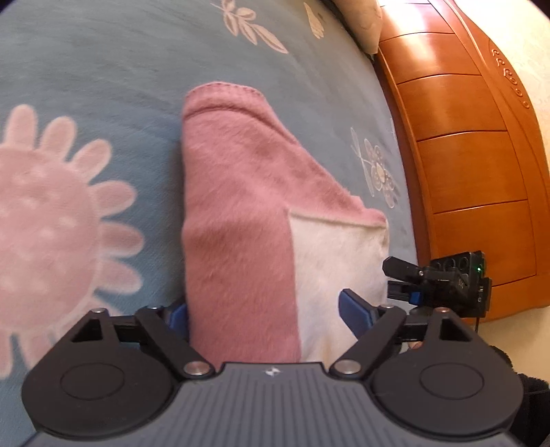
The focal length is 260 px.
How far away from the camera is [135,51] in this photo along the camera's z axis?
0.364ft

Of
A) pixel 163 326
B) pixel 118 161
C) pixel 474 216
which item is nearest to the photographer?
pixel 163 326

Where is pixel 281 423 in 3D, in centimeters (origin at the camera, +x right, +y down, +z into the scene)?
(0.2, 4.1, 4.4)

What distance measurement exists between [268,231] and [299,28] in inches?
14.78

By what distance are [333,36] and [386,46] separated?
57.7cm

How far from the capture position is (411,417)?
0.041 m

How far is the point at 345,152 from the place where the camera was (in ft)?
1.095

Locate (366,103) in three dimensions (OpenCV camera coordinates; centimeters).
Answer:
(21.4, -29.8, 50.6)

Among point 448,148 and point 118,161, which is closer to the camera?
point 118,161

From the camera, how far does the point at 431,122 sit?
69.6 cm

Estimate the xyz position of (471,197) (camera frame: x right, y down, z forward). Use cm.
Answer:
(62.5, -11.3, 62.0)

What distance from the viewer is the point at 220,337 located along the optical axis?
0.105 metres

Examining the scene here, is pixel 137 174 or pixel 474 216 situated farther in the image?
pixel 474 216

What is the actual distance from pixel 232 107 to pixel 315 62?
0.292 m

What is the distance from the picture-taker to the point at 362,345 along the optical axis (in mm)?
73

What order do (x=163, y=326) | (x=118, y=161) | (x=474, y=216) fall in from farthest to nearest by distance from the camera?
(x=474, y=216) > (x=118, y=161) > (x=163, y=326)

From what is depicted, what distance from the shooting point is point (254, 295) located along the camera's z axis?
0.361 ft

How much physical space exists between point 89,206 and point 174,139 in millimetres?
62

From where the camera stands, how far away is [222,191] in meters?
0.110

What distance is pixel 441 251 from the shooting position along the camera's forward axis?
67.1 cm

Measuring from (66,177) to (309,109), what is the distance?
0.843 feet

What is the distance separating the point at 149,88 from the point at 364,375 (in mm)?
169

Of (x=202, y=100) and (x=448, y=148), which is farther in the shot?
(x=448, y=148)
